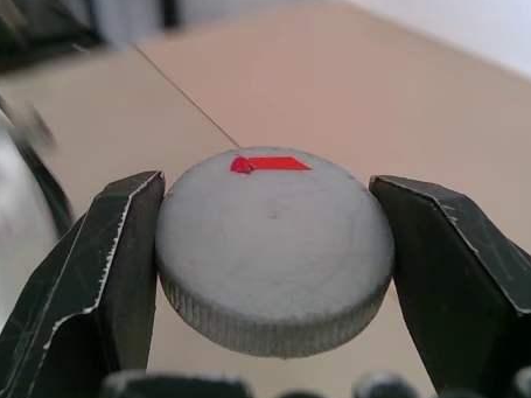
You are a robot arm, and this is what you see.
**Question:** Would a ruler show the lid at pixel (274, 245) as wider than 1 in?
[A] Yes [B] No
**Answer:** A

**Question:** What's the range from the camera to the lid at pixel (274, 245)?
[A] 2 in [B] 1 in [C] 3 in [D] 5 in
**Answer:** C

